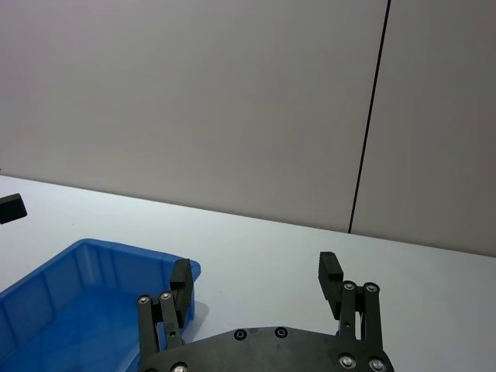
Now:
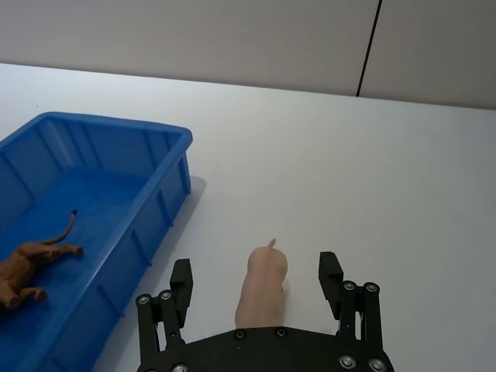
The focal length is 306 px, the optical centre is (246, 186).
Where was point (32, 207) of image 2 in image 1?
[52, 322]
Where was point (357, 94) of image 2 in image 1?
[349, 231]
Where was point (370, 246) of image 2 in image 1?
out of view
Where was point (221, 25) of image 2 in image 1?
[234, 170]
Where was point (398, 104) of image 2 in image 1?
[384, 242]
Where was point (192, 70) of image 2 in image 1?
[207, 200]
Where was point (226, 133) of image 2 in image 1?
[231, 261]
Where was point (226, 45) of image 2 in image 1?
[237, 184]
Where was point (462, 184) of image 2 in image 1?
[443, 326]
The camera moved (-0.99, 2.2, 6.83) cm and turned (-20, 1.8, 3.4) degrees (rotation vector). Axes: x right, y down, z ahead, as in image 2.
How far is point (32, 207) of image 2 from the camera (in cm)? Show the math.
Match in image 1: (52, 322)
Lens distortion: small
With the camera's turn undone = (52, 322) rotated by (20, -1.8, -3.4) degrees = (62, 219)
Parallax in x = 62 − 32 = 30 px
Pixels from centre = 62 − 246 = -184 px
Depth = (focal length × move right − pixels from centre × move ahead) ÷ parallax = (306 × (-0.99) − (-184) × 6.83) ÷ 30 = (-302.94 − (-1256.72)) ÷ 30 = 953.78 ÷ 30 = 31.8 cm
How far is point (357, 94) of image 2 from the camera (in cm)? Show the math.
Match in image 1: (349, 231)
Lens distortion: small
With the camera's turn undone = (349, 231) rotated by (20, -1.8, -3.4) degrees = (339, 117)
Parallax in y = 117 − 94 = 23 px
Pixels from centre = 117 − 186 = -69 px
Depth = (focal length × move down − pixels from centre × move ahead) ÷ parallax = (306 × 2.2 − (-69) × 6.83) ÷ 23 = (673.2 − (-471.27)) ÷ 23 = 1144.47 ÷ 23 = 49.8 cm
